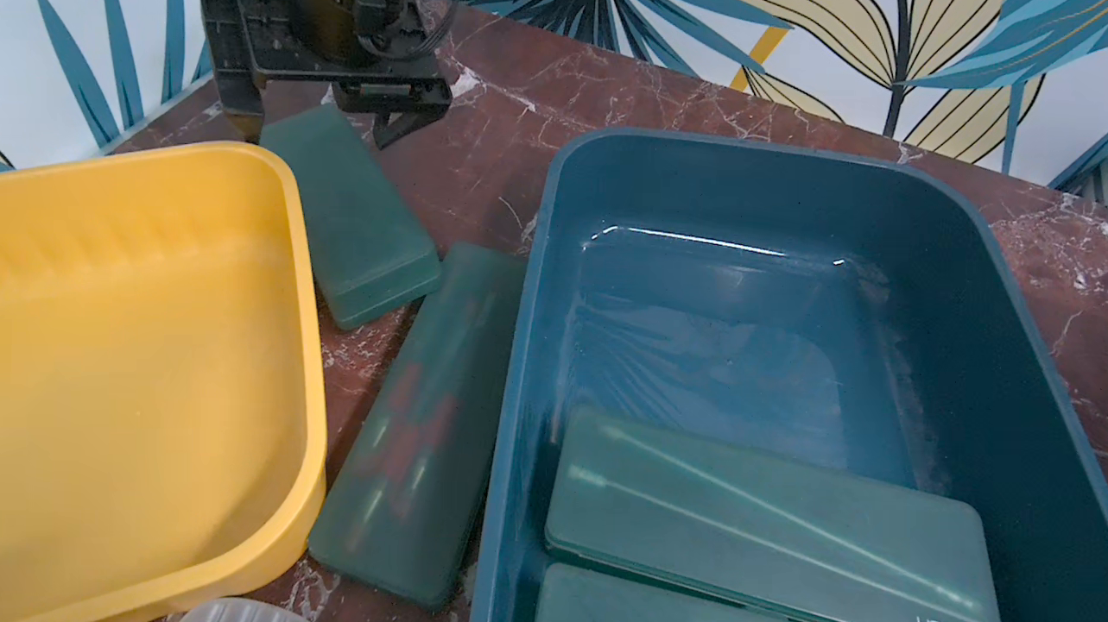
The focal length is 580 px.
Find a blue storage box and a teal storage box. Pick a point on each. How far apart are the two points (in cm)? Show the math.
Blue storage box: at (775, 299), depth ≈ 38.2 cm
Teal storage box: at (855, 555), depth ≈ 26.4 cm
Gap across the image ≈ 11.7 cm
Depth gap = 38.2 - 26.4 = 11.8 cm
Distance = sqrt(gap across the image^2 + depth gap^2) = sqrt(11.7^2 + 11.8^2) = 16.6 cm
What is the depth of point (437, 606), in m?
0.26
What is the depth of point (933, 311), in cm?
34.7
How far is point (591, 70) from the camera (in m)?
0.54
